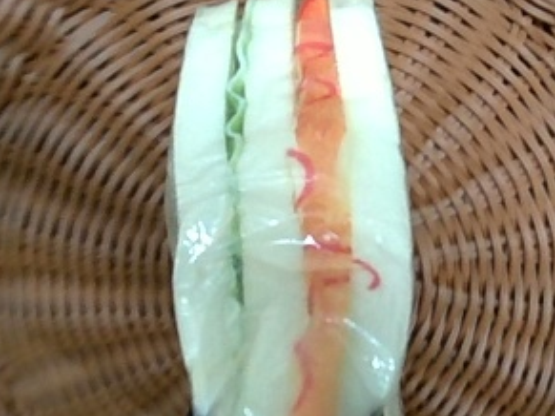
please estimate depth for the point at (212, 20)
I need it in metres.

0.174 m

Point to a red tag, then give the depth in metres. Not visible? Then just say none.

none

